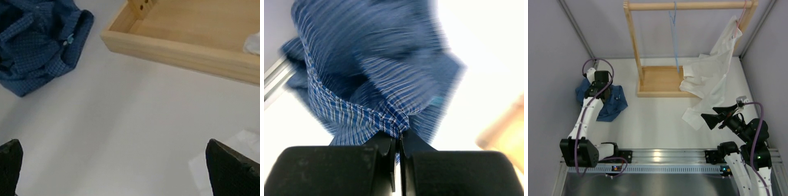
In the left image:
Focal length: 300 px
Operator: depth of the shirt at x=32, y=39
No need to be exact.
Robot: The camera is 68 cm from the shirt at x=32, y=39.
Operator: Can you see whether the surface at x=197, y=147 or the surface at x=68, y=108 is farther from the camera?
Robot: That's the surface at x=68, y=108.
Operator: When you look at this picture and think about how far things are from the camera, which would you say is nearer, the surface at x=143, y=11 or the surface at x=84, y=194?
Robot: The surface at x=84, y=194 is closer to the camera.
